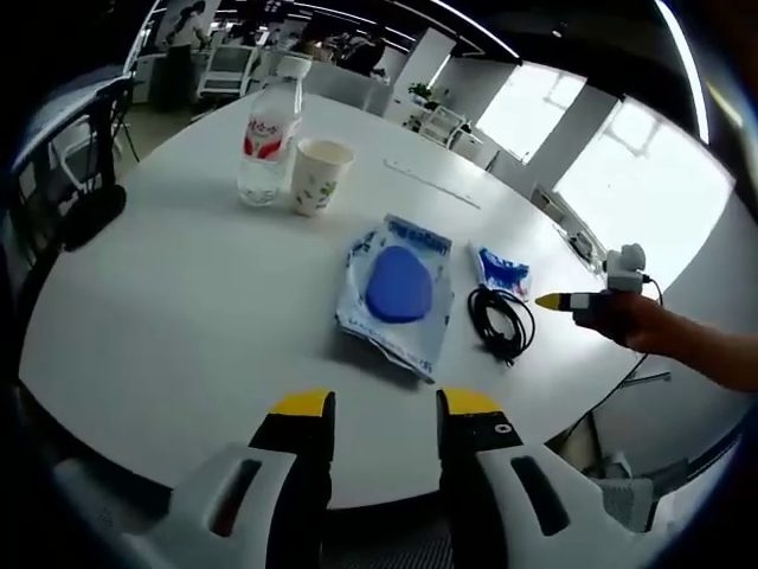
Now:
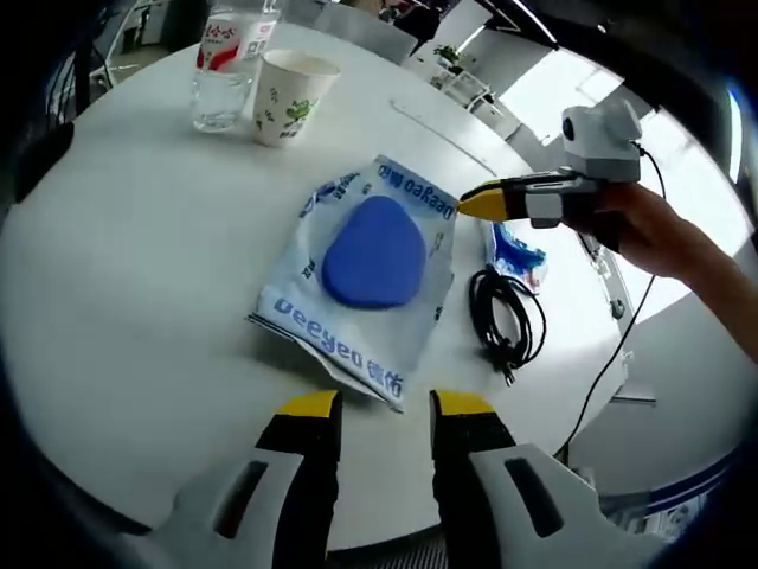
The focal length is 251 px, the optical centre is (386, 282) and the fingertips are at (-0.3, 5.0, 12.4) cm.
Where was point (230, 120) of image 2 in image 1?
[273, 195]
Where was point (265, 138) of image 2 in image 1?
[305, 210]
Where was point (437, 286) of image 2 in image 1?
[443, 302]
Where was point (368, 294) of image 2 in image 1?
[399, 312]
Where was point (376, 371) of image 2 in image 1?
[413, 359]
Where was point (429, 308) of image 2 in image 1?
[440, 318]
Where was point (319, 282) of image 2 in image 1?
[367, 308]
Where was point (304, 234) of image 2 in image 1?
[352, 278]
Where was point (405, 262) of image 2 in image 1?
[418, 289]
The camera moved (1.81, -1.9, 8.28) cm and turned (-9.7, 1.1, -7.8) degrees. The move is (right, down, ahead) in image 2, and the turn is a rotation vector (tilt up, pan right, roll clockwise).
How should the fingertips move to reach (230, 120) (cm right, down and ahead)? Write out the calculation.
In image 1: (273, 195)
Lens distortion: too large to triangulate
Depth by eye ≈ 15.5 cm
Right of the camera ≈ -13.8 cm
Down from the camera ≈ -14.4 cm
Offset = (right, down, depth) − fingertips = (-13.8, -14.4, 15.5) − (-0.3, 5.0, 12.4) = (-13.5, -19.4, 3.1) cm
Between the fingers? no
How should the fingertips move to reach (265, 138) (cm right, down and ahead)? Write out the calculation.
In image 1: (305, 210)
Lens distortion: too large to triangulate
Depth by eye ≈ 17.0 cm
Right of the camera ≈ -10.3 cm
Down from the camera ≈ -12.3 cm
Offset = (right, down, depth) − fingertips = (-10.3, -12.3, 17.0) − (-0.3, 5.0, 12.4) = (-10.0, -17.3, 4.6) cm
Between the fingers? no
